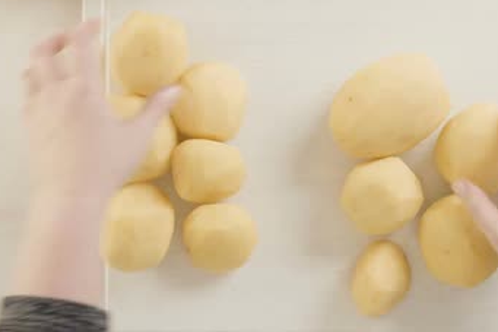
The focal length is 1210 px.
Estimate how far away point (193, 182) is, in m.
1.00
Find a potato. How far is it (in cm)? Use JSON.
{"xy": [389, 107], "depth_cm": 98.8}
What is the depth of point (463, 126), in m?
1.00
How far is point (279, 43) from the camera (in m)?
1.06
